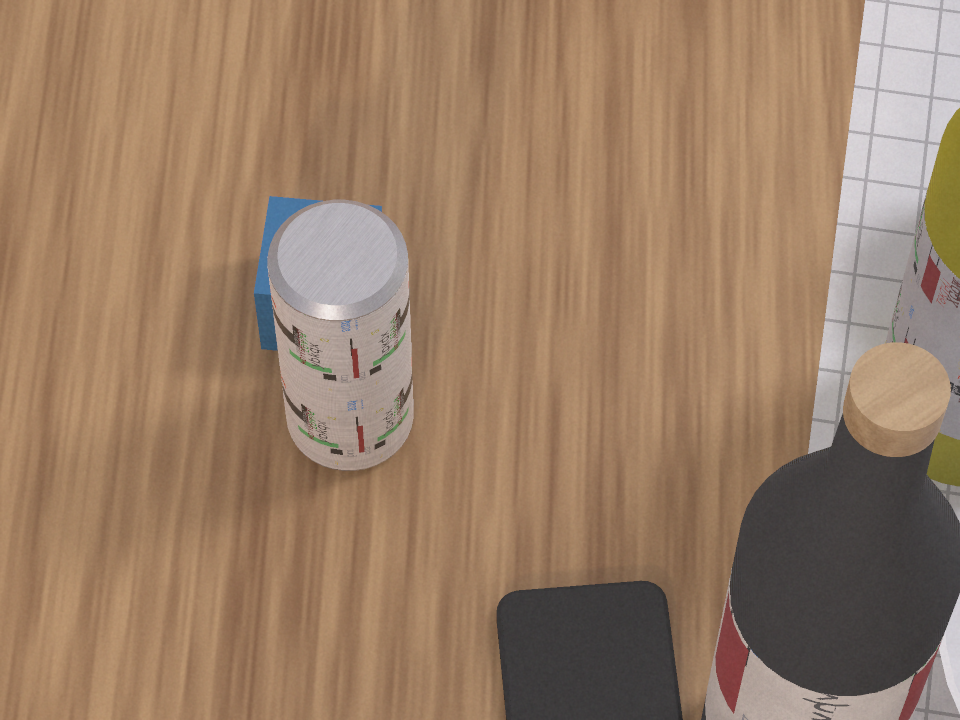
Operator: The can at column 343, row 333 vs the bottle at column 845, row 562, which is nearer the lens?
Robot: That's the bottle.
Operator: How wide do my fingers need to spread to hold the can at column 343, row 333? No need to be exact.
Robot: Maybe 52 millimetres.
